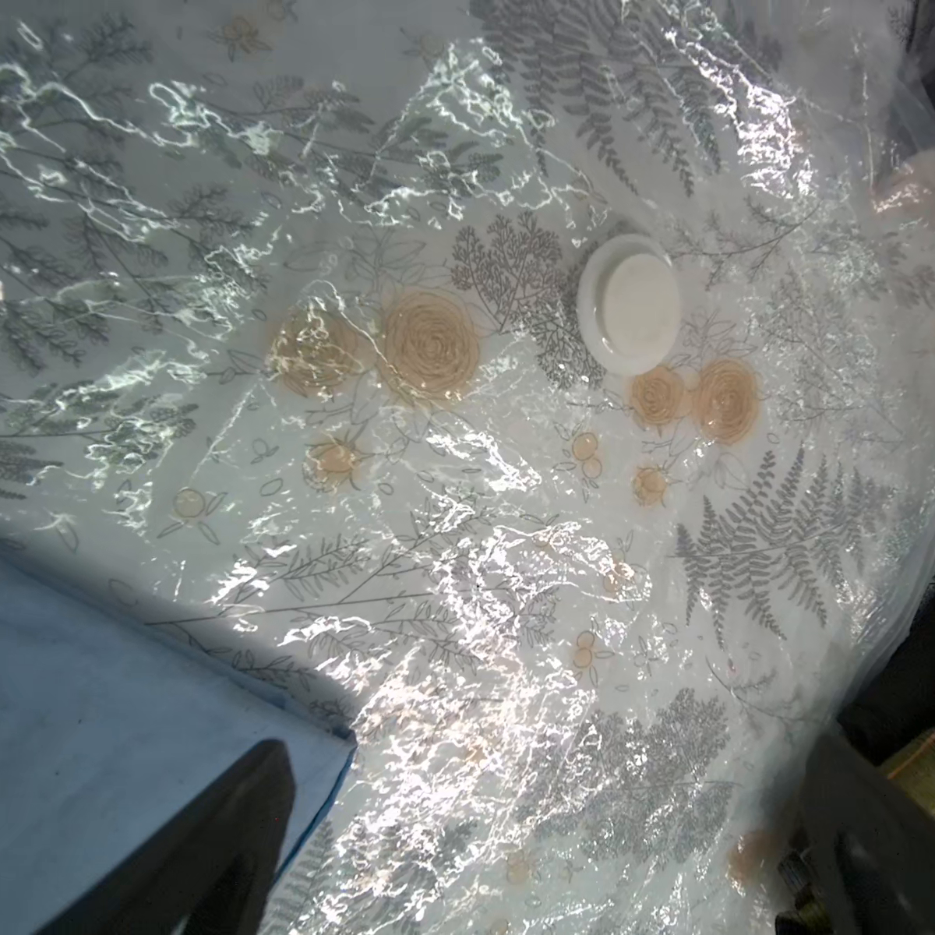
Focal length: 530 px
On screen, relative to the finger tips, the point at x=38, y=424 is higher.
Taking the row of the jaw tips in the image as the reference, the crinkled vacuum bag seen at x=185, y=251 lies above it.
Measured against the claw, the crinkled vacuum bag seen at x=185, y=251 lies left.
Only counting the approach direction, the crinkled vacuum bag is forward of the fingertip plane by 12 centimeters.
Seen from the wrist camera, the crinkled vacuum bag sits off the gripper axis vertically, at 7 centimeters up.
